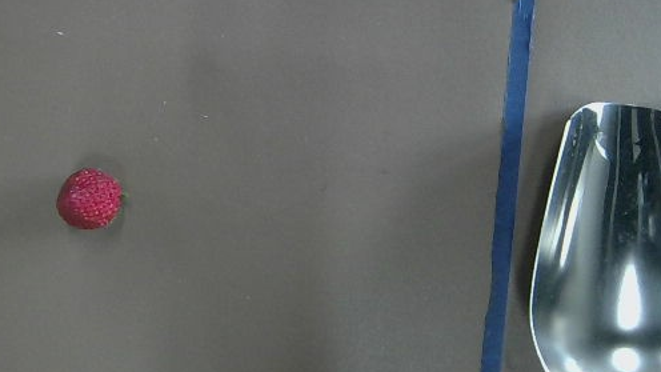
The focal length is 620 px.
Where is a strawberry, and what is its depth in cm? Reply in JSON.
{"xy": [89, 196], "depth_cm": 30.4}
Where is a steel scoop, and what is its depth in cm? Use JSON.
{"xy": [620, 299], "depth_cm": 29.0}
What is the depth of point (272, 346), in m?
0.322
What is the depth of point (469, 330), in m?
0.313
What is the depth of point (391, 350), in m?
0.316
